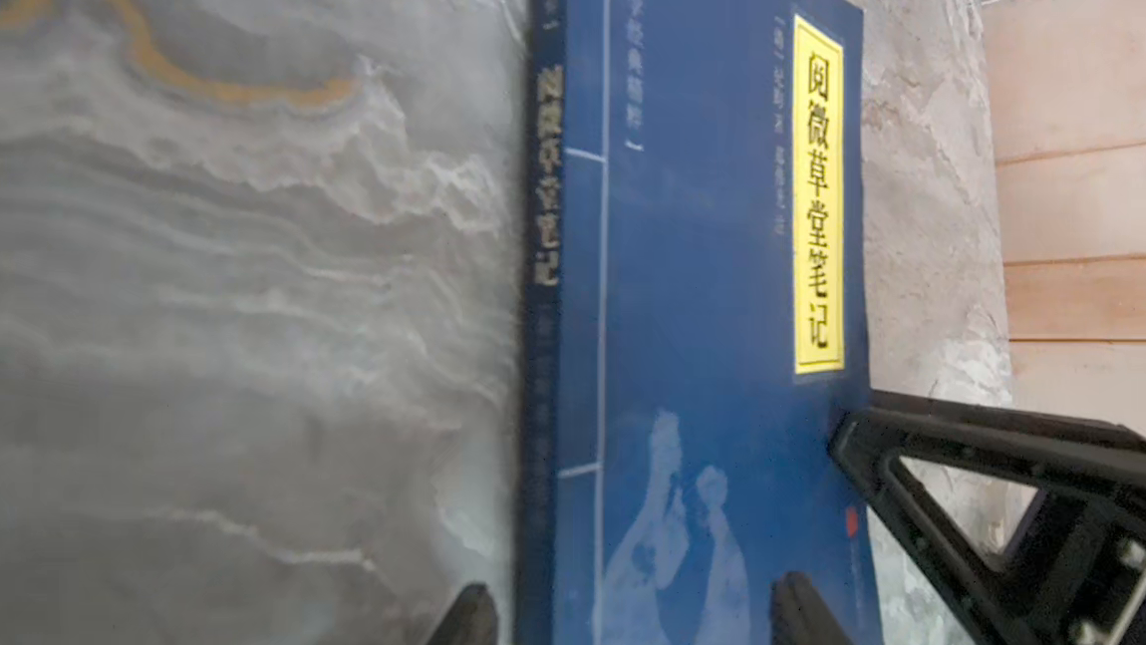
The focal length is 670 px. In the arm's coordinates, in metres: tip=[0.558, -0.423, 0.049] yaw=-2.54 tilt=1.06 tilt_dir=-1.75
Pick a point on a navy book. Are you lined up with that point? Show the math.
Navy book: pixel (696, 242)
Going straight down, the gripper lands at: (554, 581)
Error right in the picture: about 0.037 m
Error up in the picture: about 0.054 m
Picture right, in the arm's axes = (cos(yaw), sin(yaw)) = (cos(-2.54), sin(-2.54)) = (-0.824, -0.566)
Picture up, in the arm's axes = (-sin(yaw), cos(yaw)) = (0.566, -0.824)
Move = error right * picture right + error up * picture up = 0.037 * (-0.824, -0.566) + 0.054 * (0.566, -0.824) = (0.000, -0.065) m
Target = tip + move = (0.558, -0.423) + (0.000, -0.065) = (0.558, -0.488) m
Length of the move = sqrt(0.000^2 + (-0.065)^2) = 0.065 m
Lined up (within 0.02 m)? 0.065 >= 0.02, so no
